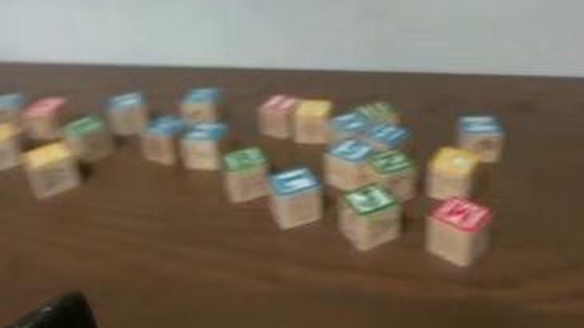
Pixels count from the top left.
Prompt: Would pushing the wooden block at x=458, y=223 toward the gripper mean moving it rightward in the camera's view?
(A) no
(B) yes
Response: (A) no

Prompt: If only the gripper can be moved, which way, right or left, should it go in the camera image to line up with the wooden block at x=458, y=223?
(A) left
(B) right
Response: (B) right

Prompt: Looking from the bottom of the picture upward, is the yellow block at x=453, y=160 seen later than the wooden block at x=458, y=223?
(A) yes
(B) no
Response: (A) yes

